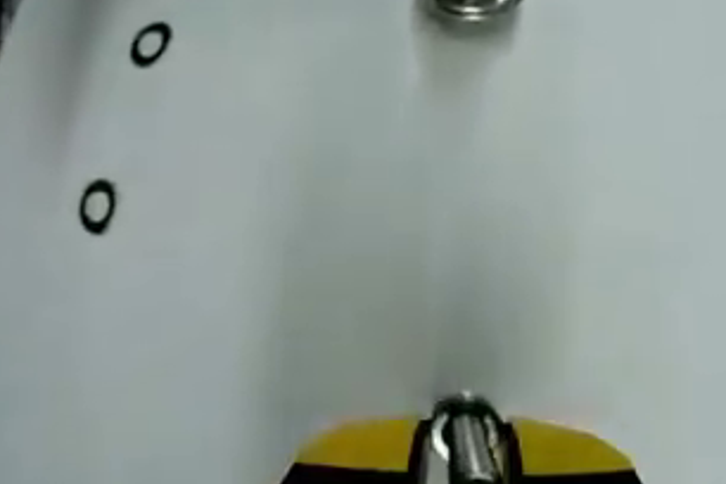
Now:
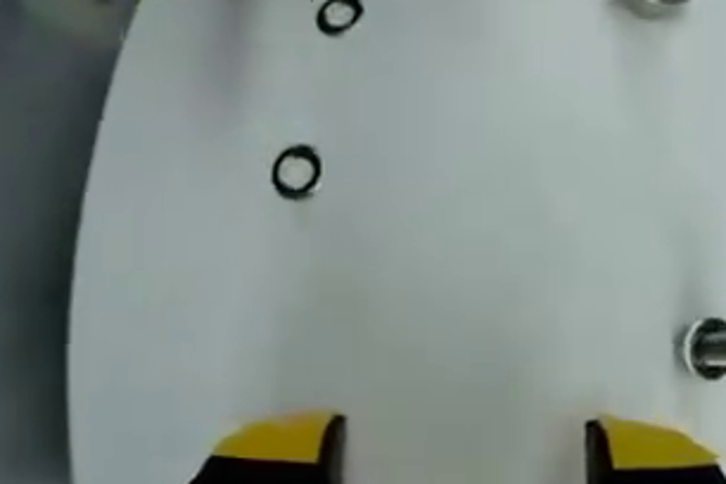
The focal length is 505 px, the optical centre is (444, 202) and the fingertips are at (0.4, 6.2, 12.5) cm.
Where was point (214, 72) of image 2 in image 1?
[52, 106]
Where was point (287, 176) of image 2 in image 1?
[91, 211]
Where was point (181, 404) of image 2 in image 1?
[24, 415]
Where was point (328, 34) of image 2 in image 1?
[139, 65]
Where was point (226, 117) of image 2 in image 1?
[54, 152]
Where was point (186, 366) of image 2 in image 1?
[25, 383]
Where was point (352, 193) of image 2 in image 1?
[150, 226]
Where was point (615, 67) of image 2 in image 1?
[424, 88]
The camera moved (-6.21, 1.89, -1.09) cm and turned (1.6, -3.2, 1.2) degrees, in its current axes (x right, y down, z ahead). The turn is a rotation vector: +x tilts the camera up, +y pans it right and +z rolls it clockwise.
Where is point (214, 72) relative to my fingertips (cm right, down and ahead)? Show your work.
In image 1: (52, 106)
Lens distortion: too large to triangulate
Depth ≈ 17.7 cm
Right of the camera ≈ -8.9 cm
Down from the camera ≈ -5.1 cm
From the fingertips = (right, down, depth) − fingertips = (-8.9, -5.1, 17.7) − (0.4, 6.2, 12.5) = (-9.3, -11.3, 5.2) cm
Between the fingers? no
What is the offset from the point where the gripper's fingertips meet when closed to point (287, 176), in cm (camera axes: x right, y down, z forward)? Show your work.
In image 1: (91, 211)
Lens distortion: too large to triangulate
Depth ≈ 16.3 cm
Right of the camera = (x − centre x) × depth / focal length = (287 − 444) × 16.3 / 505 = -5.1 cm
Down from the camera = (y − centre y) × depth / focal length = (176 − 202) × 16.3 / 505 = -0.8 cm
From the fingertips = (right, down, depth) − fingertips = (-5.1, -0.8, 16.3) − (0.4, 6.2, 12.5) = (-5.5, -7.0, 3.8) cm
Between the fingers? no
